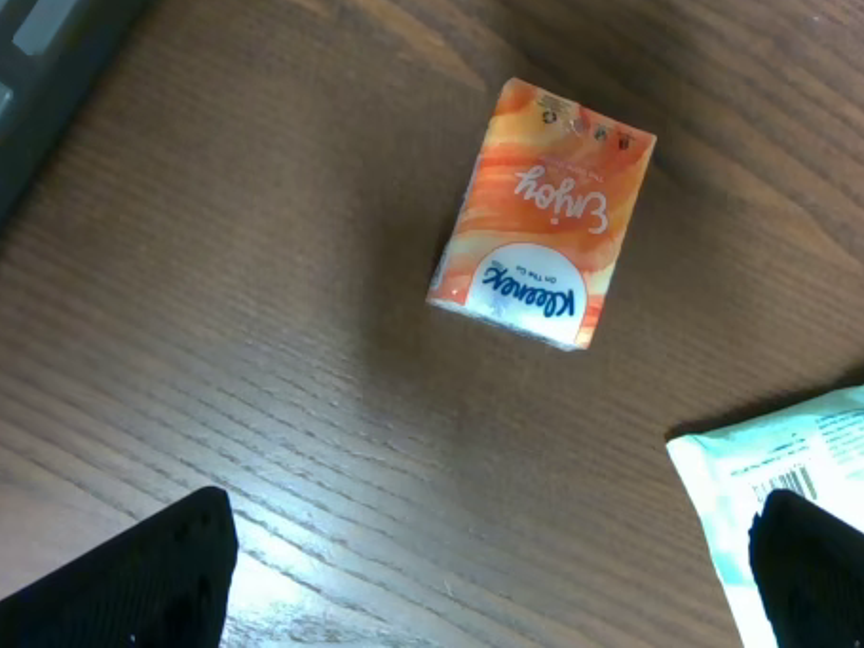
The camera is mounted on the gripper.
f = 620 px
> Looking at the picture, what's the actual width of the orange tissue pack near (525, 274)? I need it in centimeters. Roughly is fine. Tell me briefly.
The orange tissue pack near (525, 274): about 5 cm.
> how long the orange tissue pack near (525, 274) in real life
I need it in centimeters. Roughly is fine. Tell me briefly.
Around 7 cm long.
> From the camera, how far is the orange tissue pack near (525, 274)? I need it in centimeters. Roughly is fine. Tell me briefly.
The depth is 19 cm.
